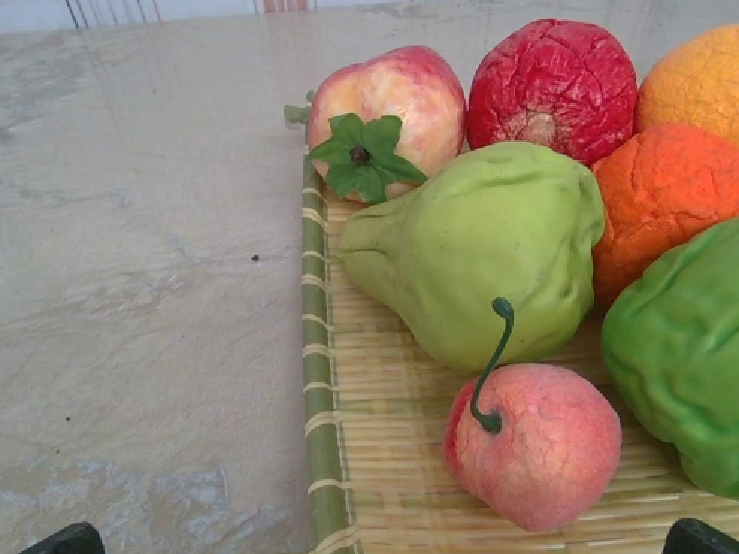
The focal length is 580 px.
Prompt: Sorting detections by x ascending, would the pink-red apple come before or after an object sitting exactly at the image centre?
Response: After.

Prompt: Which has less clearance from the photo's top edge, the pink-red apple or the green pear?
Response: The green pear.

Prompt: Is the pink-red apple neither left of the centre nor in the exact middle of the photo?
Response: Yes.

